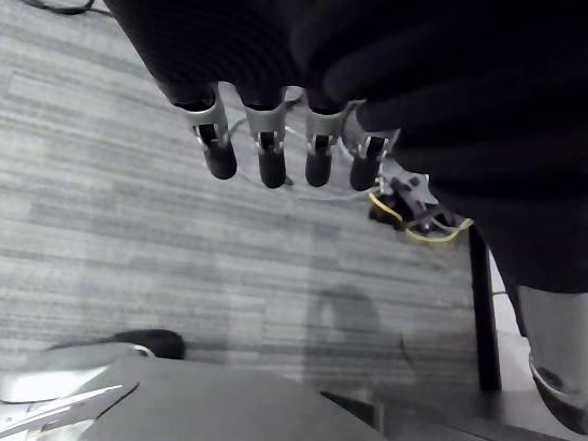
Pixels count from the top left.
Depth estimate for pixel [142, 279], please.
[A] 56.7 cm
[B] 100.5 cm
A
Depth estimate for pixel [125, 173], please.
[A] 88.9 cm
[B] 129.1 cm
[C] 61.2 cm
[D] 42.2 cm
C
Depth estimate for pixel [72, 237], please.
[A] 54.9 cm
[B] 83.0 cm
A
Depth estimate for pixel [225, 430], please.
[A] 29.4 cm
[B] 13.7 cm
B
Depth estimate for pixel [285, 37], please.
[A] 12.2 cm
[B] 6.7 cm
B
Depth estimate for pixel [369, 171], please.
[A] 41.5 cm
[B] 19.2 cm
B
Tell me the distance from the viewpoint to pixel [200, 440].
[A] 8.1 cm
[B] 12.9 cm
B
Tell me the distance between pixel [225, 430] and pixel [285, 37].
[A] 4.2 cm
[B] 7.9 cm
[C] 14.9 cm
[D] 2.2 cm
C
